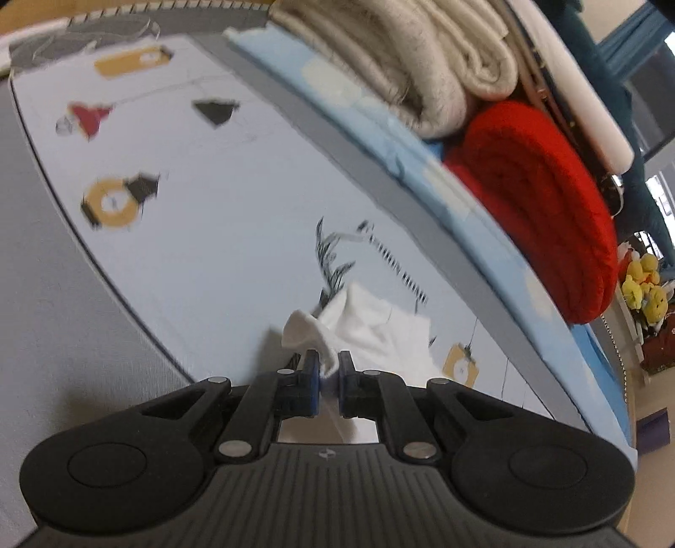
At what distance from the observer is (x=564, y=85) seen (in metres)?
0.43

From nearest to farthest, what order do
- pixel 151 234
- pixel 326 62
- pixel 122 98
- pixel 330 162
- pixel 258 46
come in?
pixel 151 234
pixel 122 98
pixel 330 162
pixel 258 46
pixel 326 62

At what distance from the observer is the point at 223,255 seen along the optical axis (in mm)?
260

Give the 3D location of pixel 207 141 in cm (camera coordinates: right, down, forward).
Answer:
(-13.6, -15.7, 30.5)

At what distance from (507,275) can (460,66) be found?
1.400ft

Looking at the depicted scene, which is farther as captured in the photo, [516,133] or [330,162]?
[516,133]

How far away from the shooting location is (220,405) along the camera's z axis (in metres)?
0.08

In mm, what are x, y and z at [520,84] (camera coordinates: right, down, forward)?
(422, -439, 494)

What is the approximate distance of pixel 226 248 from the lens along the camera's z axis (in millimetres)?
265

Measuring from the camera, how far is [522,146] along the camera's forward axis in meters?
0.47

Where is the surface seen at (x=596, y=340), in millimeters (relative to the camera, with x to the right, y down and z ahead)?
(876, 189, 741)

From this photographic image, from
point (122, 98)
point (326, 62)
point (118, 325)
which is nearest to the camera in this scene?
point (118, 325)

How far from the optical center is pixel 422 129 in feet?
1.73

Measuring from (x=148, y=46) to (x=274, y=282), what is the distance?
1.437 ft

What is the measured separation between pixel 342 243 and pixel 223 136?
0.19 meters

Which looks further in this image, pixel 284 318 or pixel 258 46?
pixel 258 46

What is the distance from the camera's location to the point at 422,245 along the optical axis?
42.4cm

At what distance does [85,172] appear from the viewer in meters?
0.21

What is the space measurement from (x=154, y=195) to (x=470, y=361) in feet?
1.33

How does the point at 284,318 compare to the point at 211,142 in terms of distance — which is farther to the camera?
the point at 211,142

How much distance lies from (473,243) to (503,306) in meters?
0.12

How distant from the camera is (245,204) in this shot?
11.66 inches

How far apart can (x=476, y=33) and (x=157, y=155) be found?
0.62 m
